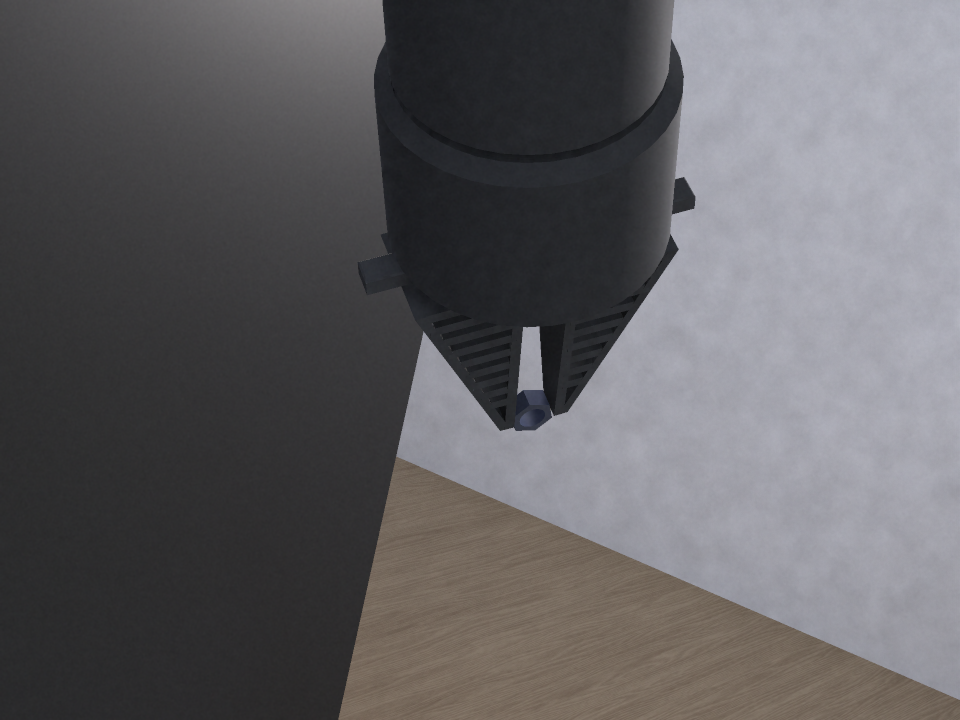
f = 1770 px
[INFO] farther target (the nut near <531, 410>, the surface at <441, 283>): The nut near <531, 410>
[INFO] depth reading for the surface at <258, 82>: 0.74 metres
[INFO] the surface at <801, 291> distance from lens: 2.87 metres
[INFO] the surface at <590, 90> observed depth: 0.43 metres
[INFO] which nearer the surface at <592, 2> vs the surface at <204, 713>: The surface at <592, 2>
